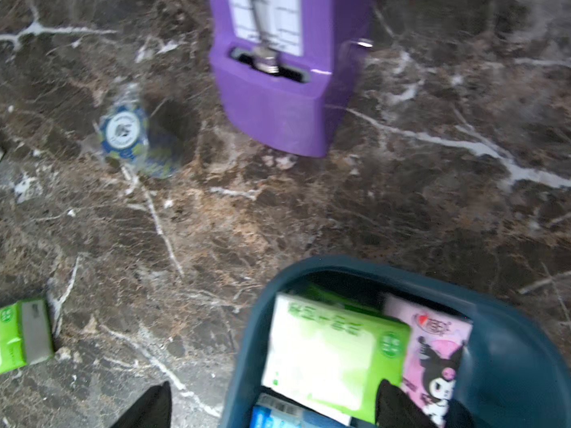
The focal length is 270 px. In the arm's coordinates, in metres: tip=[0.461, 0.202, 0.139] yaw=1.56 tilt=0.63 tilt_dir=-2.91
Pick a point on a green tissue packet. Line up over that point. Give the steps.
Green tissue packet: pixel (336, 351)
Going straight down, the gripper lands at: (289, 354)
Error right in the picture: about 0.025 m
Error up in the picture: about 0.003 m
Picture right, in the arm's axes = (cos(yaw), sin(yaw)) = (cos(1.56), sin(1.56)) = (0.011, 1.000)
Picture up, in the arm's axes = (-sin(yaw), cos(yaw)) = (-1.000, 0.011)
Move = error right * picture right + error up * picture up = 0.025 * (0.011, 1.000) + 0.003 * (-1.000, 0.011) = (-0.003, 0.025) m
Target = tip + move = (0.461, 0.202) + (-0.003, 0.025) = (0.458, 0.227) m
Distance to move = sqrt((-0.003)^2 + 0.025^2) = 0.025 m
Already lined up (within 0.02 m)? 0.025 >= 0.02, so no
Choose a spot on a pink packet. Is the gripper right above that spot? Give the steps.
Pink packet: pixel (439, 330)
Going straight down, the gripper lands at: (289, 354)
Error right in the picture: about 0.088 m
Error up in the picture: about 0.010 m
Picture right, in the arm's axes = (cos(yaw), sin(yaw)) = (cos(1.56), sin(1.56)) = (0.011, 1.000)
Picture up, in the arm's axes = (-sin(yaw), cos(yaw)) = (-1.000, 0.011)
Move = error right * picture right + error up * picture up = 0.088 * (0.011, 1.000) + 0.010 * (-1.000, 0.011) = (-0.009, 0.088) m
Target = tip + move = (0.461, 0.202) + (-0.009, 0.088) = (0.452, 0.290) m
Distance to move = sqrt((-0.009)^2 + 0.088^2) = 0.088 m
Lined up (within 0.02 m)? 0.088 >= 0.02, so no
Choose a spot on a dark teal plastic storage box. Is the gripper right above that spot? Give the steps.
Dark teal plastic storage box: pixel (517, 393)
Going straight down, the gripper lands at: (289, 354)
Error right in the picture: about 0.123 m
Error up in the picture: about -0.019 m
Picture right, in the arm's axes = (cos(yaw), sin(yaw)) = (cos(1.56), sin(1.56)) = (0.011, 1.000)
Picture up, in the arm's axes = (-sin(yaw), cos(yaw)) = (-1.000, 0.011)
Move = error right * picture right + error up * picture up = 0.123 * (0.011, 1.000) + (-0.019) * (-1.000, 0.011) = (0.020, 0.123) m
Target = tip + move = (0.461, 0.202) + (0.020, 0.123) = (0.481, 0.325) m
Distance to move = sqrt(0.020^2 + 0.123^2) = 0.125 m
Lined up (within 0.02 m)? 0.125 >= 0.02, so no
